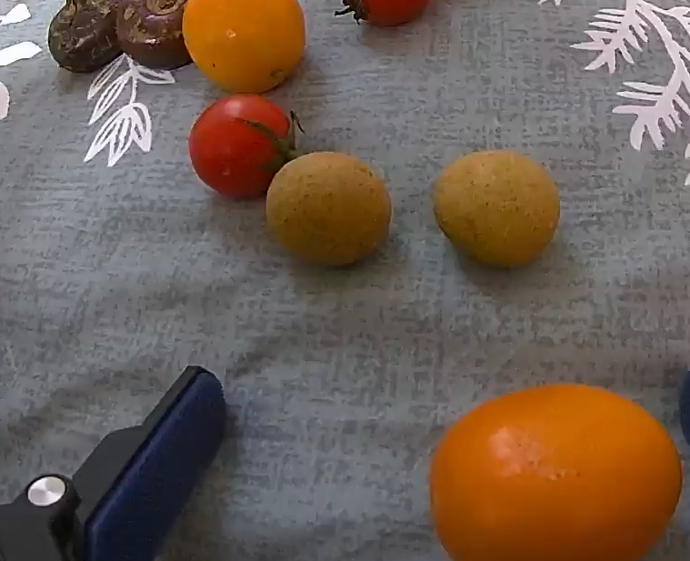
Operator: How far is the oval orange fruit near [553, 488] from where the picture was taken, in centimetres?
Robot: Around 7.1 cm.
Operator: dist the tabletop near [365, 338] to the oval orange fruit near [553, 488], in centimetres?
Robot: Somewhere around 5.7 cm.
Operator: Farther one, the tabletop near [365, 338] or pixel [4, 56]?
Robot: It would be pixel [4, 56].
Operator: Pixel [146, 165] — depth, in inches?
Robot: Its depth is about 6.4 in.
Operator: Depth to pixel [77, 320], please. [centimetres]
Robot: Roughly 13.8 cm from the viewpoint.
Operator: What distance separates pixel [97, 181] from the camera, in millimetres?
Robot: Estimated at 164 mm.
